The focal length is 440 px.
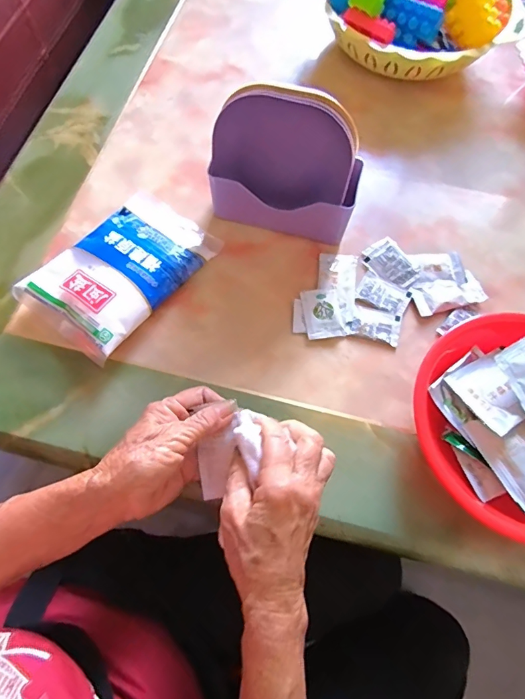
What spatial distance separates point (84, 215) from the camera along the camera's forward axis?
468 mm

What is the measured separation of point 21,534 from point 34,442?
0.10 m

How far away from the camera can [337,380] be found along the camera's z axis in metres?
0.41

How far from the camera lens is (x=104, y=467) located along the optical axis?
306mm

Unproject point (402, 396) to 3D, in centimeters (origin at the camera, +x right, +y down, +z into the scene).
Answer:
(12.9, 4.3, 40.6)

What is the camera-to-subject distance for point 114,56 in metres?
0.57

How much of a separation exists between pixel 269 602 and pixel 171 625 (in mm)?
172

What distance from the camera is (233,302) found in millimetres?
432

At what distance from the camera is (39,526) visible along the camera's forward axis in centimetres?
29.6

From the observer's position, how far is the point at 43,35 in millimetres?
919

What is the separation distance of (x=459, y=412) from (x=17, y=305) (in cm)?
41.9

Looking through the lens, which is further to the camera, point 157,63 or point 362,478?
point 157,63

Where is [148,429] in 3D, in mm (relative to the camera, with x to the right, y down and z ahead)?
(-84, 60, 325)

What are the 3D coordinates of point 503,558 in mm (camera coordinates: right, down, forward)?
(195, 170, 358)

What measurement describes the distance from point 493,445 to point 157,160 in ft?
1.49

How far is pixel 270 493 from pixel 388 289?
9.87 inches

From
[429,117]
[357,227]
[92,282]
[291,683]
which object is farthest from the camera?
[429,117]

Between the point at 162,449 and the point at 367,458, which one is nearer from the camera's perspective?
the point at 162,449

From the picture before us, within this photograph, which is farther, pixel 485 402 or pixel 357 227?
pixel 357 227

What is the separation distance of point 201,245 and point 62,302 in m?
0.14

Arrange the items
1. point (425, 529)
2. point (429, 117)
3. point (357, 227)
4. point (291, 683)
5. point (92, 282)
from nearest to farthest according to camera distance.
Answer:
1. point (291, 683)
2. point (425, 529)
3. point (92, 282)
4. point (357, 227)
5. point (429, 117)

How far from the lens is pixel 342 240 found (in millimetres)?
468

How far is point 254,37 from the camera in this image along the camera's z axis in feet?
1.99
